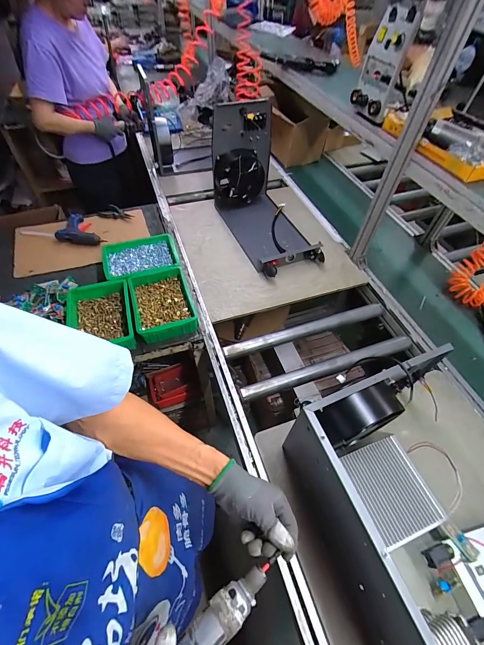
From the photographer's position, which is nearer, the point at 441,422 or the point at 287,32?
the point at 441,422

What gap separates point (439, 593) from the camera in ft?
1.84

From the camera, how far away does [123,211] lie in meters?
1.24

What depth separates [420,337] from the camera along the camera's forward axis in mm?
977

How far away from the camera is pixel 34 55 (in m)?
1.11

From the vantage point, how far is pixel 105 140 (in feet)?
4.52

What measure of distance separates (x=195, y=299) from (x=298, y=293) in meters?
0.36

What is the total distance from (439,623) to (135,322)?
34.53 inches

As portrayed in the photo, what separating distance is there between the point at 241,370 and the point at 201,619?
1.24 m

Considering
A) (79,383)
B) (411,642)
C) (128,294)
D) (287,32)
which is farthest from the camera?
(287,32)

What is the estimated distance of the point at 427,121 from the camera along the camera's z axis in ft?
2.54

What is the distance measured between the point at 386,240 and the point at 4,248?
1.51 m

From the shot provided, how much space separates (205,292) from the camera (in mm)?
1044

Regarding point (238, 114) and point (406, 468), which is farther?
point (238, 114)

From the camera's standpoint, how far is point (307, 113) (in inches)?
53.34

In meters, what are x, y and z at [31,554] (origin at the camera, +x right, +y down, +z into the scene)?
(-0.149, 0.164, 0.204)

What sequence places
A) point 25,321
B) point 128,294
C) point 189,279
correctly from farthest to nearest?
1. point 189,279
2. point 128,294
3. point 25,321

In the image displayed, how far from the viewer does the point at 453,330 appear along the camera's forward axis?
3.154ft

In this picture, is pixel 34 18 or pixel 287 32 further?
pixel 287 32

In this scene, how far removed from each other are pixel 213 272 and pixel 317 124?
0.95m

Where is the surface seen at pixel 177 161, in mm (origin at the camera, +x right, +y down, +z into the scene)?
(-326, -809, 1505)

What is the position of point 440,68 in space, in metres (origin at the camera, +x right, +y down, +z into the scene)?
(0.452, -0.577, 0.688)

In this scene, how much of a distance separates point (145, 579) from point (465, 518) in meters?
0.70
